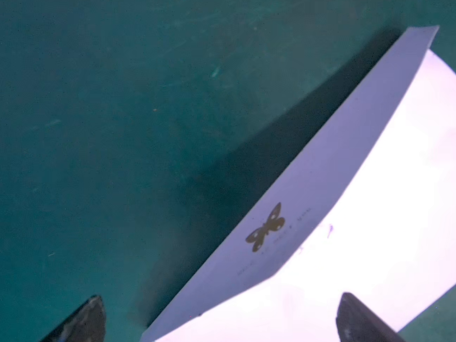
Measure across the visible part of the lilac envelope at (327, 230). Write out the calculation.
Physical size ~ 11.6 cm
Edges: (277, 179), (414, 318)
Size in the image = sqrt((414 - 277)**2 + (318 - 179)**2) = 195 px
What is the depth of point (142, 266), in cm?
15.4
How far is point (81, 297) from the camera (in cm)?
16.3
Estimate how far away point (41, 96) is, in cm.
13.9
